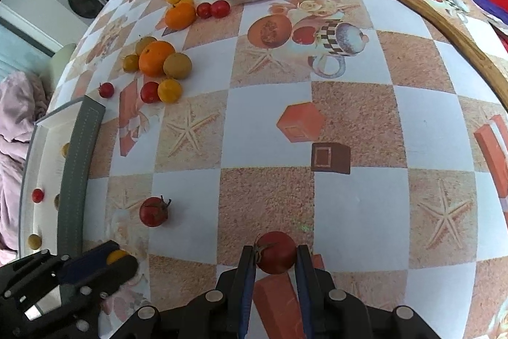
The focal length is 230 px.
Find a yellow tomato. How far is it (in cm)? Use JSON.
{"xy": [115, 256], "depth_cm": 13.0}
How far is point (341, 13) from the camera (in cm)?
15.5
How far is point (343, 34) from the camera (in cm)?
15.1
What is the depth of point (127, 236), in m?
0.16
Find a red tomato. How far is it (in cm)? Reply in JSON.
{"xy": [277, 254], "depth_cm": 11.1}
